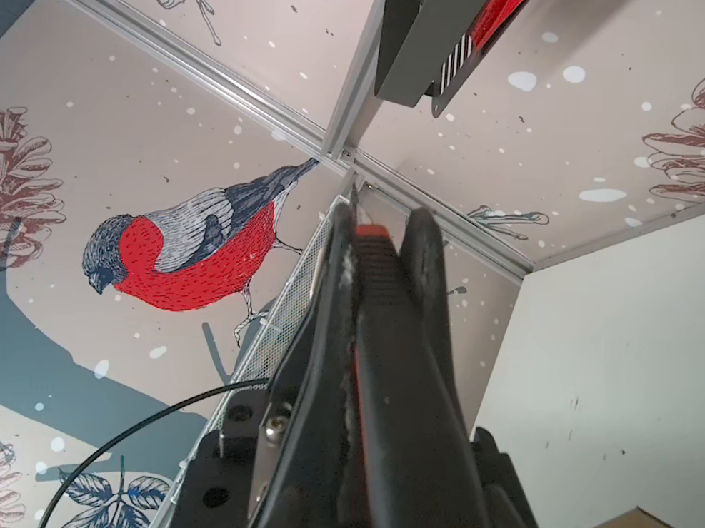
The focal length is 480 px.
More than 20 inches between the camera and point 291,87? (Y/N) Y
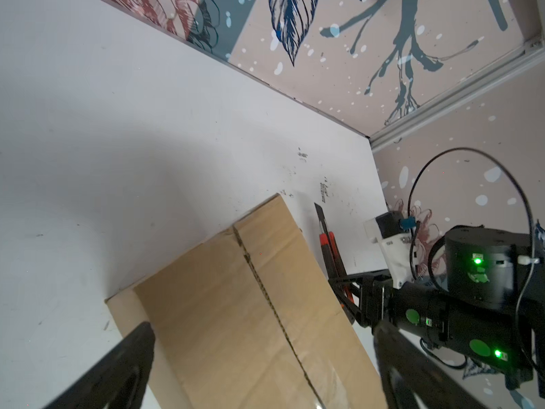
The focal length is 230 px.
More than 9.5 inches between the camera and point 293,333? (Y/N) N
